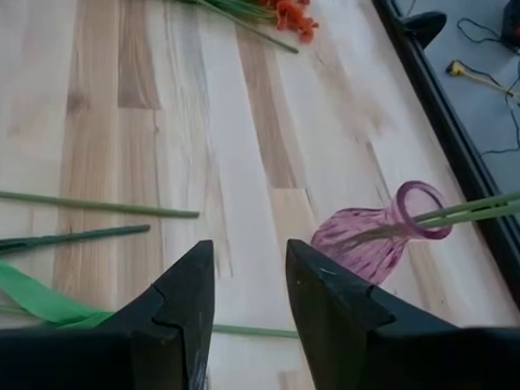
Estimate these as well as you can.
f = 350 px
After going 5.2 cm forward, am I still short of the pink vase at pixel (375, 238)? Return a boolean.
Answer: True
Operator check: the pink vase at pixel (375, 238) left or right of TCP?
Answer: Right.
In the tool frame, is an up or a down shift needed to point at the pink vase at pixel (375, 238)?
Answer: Down.
